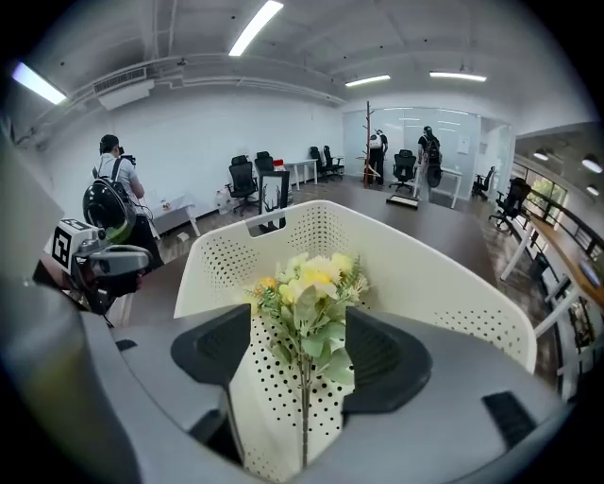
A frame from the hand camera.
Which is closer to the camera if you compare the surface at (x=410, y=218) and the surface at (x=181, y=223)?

the surface at (x=410, y=218)

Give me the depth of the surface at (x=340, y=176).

approximately 4.93 m

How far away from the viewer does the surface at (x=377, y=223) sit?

approximately 0.18 m

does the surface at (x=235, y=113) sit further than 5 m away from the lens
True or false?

false

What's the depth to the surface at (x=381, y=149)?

approximately 3.23 m

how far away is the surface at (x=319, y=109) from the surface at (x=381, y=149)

approximately 2.45 m

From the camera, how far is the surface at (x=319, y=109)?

approximately 3.72 m

